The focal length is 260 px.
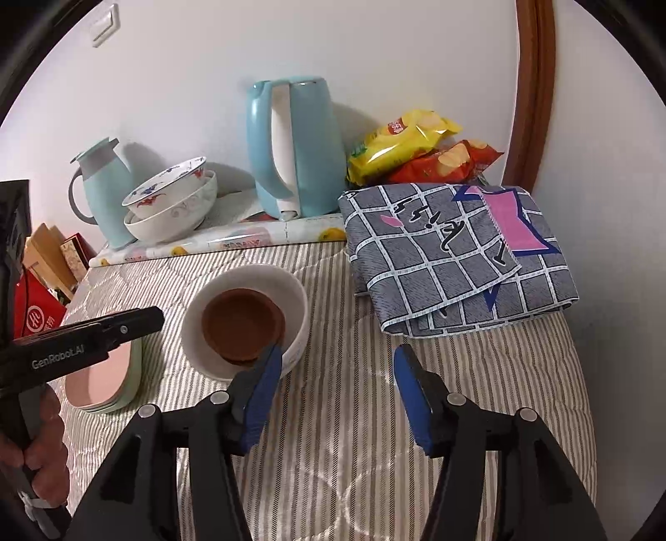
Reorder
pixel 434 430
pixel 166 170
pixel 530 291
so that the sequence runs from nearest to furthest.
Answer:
pixel 434 430 < pixel 530 291 < pixel 166 170

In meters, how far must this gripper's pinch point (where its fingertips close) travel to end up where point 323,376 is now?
0.11

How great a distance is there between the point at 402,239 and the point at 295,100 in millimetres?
210

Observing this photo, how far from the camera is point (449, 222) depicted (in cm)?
26.6

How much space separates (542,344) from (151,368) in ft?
1.50

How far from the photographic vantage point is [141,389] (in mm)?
220

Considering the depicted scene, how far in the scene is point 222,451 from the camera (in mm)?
54

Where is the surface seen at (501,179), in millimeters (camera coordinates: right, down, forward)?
(361, -230, 448)

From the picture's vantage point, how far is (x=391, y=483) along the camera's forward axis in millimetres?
158

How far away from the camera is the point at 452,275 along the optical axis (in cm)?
23.5

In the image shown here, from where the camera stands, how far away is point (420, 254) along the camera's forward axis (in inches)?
9.58

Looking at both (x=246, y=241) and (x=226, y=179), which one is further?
(x=226, y=179)

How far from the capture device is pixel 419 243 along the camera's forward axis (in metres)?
0.25

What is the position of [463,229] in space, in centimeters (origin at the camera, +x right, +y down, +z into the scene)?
(14.3, -6.2, 26.2)

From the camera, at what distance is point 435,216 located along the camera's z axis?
26.9cm

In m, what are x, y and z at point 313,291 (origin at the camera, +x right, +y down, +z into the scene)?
(-0.028, 0.009, 0.289)

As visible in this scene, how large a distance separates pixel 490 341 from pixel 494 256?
9.5cm

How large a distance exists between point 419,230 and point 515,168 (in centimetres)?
35.3

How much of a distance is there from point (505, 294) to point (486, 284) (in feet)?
0.11

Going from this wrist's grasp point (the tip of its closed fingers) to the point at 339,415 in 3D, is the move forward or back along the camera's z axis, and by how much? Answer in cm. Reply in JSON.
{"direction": "forward", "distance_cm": 7.2}

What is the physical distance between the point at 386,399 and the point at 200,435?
180 millimetres

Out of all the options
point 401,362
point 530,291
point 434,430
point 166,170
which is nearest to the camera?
point 434,430

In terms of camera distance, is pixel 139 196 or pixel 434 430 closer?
pixel 434 430

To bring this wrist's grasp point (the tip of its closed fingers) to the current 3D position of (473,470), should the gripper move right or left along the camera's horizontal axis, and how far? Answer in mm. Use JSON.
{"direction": "right", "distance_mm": 34}

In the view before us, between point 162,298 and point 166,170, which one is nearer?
point 162,298

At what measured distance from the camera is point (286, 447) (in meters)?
0.18

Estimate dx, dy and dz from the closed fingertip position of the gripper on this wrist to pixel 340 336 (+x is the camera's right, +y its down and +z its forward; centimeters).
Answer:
(0.1, 1.6, 12.1)
